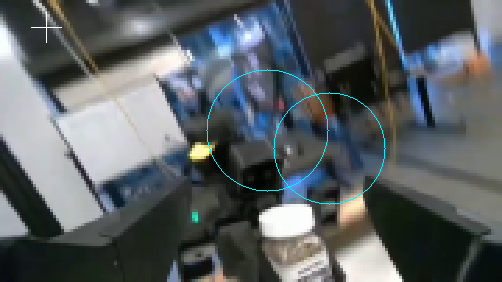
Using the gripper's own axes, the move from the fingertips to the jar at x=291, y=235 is 2cm right, 7cm down and 5cm forward.
